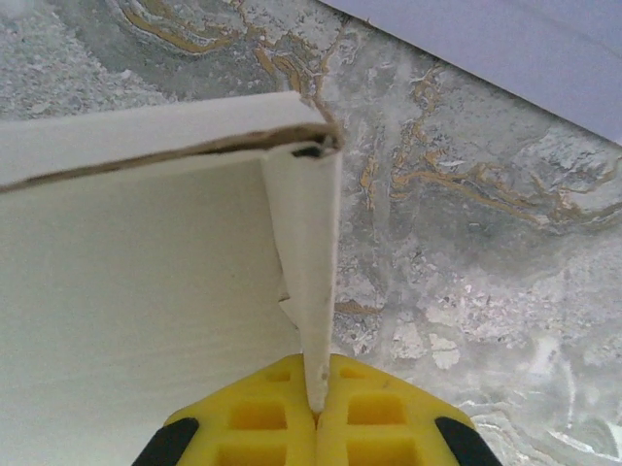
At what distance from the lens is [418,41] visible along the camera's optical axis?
0.458 feet

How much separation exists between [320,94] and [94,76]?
0.253ft

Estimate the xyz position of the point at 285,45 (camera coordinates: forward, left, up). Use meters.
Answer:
(0.135, 0.010, 0.068)

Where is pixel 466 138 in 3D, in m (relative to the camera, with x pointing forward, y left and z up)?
(0.149, -0.061, 0.038)

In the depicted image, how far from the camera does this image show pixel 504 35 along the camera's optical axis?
5.64 inches

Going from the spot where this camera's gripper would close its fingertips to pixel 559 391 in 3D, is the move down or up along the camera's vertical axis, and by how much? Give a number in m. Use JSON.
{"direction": "down", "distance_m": 0.034}

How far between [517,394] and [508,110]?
120 mm

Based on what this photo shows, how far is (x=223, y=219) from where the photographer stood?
0.114 metres

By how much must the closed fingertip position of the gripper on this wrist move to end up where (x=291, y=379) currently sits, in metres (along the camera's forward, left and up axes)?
(-0.013, 0.006, 0.005)

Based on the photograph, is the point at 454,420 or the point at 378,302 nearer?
the point at 454,420

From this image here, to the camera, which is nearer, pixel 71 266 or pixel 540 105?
pixel 71 266

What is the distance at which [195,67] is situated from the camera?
0.131 m

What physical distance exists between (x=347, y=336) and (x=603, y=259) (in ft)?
0.384

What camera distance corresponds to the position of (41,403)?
0.425 feet

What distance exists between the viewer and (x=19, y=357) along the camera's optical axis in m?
0.122

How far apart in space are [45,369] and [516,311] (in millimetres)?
178

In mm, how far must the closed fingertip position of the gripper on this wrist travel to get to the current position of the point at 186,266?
53

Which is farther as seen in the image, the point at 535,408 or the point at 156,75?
the point at 535,408

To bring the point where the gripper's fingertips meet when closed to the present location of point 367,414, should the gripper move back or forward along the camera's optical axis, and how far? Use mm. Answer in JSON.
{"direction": "back", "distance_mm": 21}

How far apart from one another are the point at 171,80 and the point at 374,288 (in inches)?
4.16

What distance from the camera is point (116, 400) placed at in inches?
5.23

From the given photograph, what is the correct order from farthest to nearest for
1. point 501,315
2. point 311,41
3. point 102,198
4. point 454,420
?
1. point 501,315
2. point 311,41
3. point 102,198
4. point 454,420

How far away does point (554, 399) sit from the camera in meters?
0.164

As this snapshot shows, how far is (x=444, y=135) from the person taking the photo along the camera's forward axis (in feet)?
0.484

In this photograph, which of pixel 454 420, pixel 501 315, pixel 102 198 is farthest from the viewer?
pixel 501 315

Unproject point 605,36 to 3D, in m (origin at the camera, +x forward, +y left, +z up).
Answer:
(0.153, -0.119, 0.080)

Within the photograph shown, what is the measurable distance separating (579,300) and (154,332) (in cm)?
17.2
